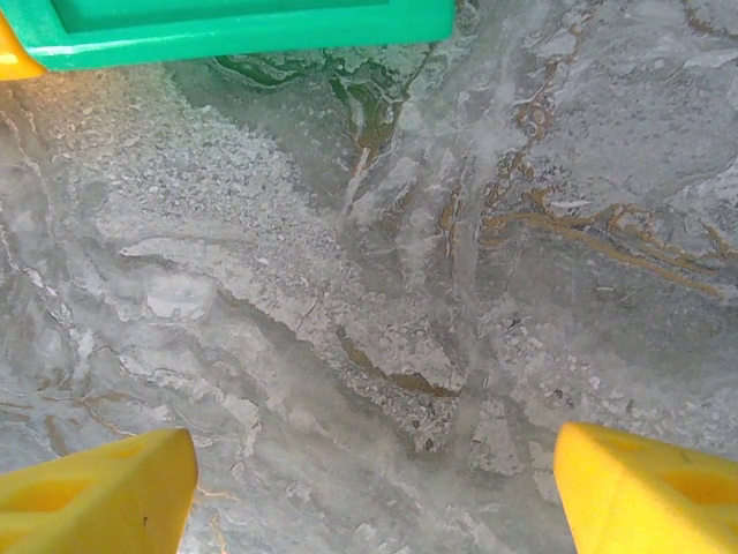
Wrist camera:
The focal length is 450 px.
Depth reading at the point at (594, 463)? 7.8 centimeters
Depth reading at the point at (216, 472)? 13.7 centimeters
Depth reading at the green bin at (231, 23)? 11.9 centimeters
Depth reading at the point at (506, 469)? 12.4 centimeters
